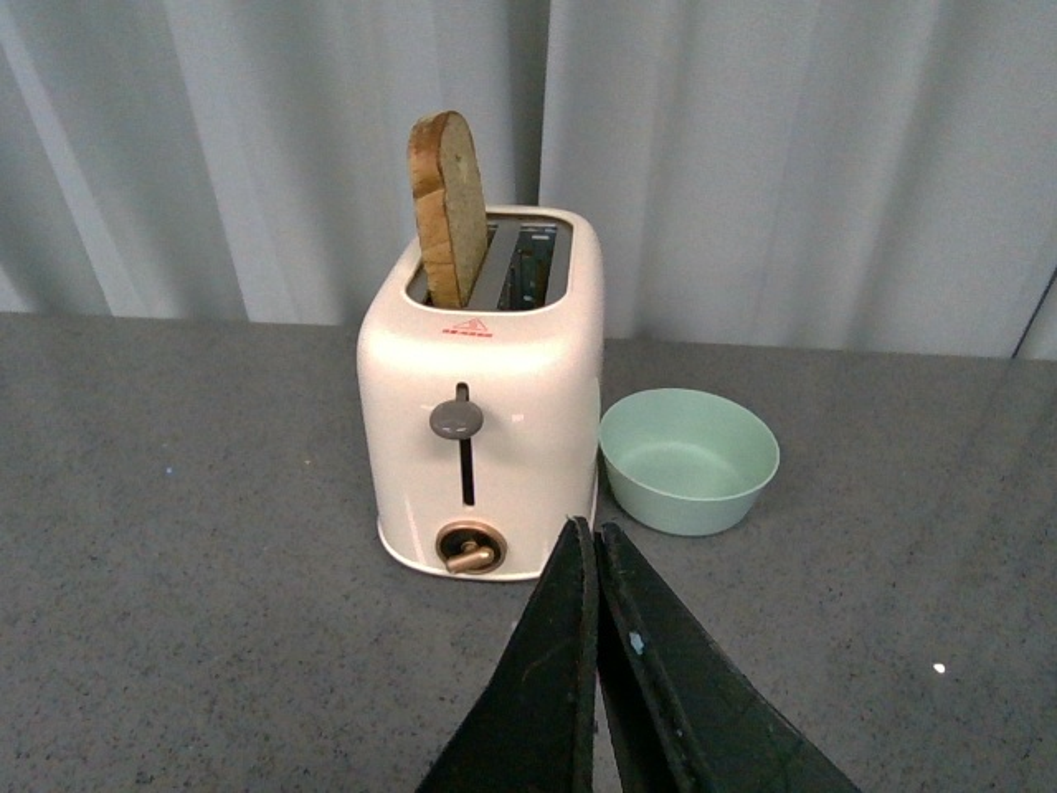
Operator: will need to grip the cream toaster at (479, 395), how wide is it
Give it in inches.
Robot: It's about 4.7 inches across.
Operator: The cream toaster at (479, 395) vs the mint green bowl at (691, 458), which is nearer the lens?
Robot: I'd say the cream toaster.
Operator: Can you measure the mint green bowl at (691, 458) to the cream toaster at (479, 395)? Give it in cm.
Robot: Roughly 24.6 centimetres.
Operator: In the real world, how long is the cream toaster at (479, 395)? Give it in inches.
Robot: Around 6.7 inches long.
